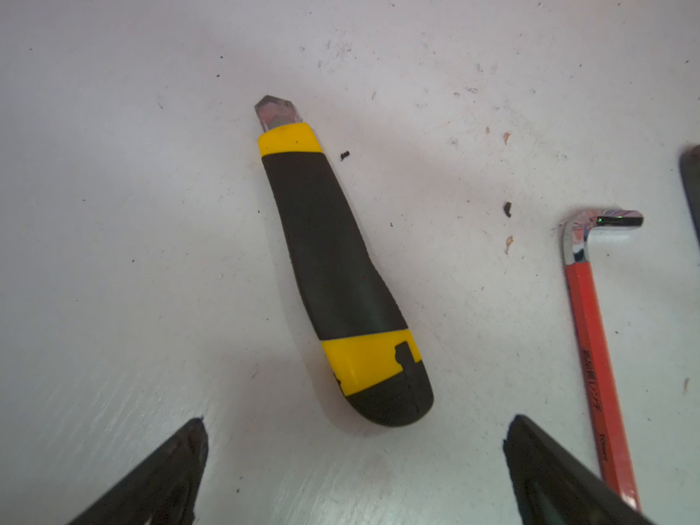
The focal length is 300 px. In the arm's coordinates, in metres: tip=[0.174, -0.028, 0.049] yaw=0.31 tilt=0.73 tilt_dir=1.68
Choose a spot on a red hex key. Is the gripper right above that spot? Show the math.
Red hex key: pixel (596, 356)
Where the gripper would land: (333, 411)
Offset right in the image ≈ 0.133 m
Offset up in the image ≈ 0.021 m
Image right, in the arm's axes = (cos(yaw), sin(yaw)) = (cos(0.31), sin(0.31)) = (0.952, 0.305)
Image up, in the arm's axes = (-sin(yaw), cos(yaw)) = (-0.305, 0.952)
Move = offset right * image right + offset up * image up = 0.133 * (0.952, 0.305) + 0.021 * (-0.305, 0.952) = (0.120, 0.061) m
Goal = tip + move = (0.174, -0.028) + (0.120, 0.061) = (0.294, 0.033) m
Distance to move = sqrt(0.120^2 + 0.061^2) = 0.135 m
Lined up (within 0.02 m)? 0.135 >= 0.02, so no
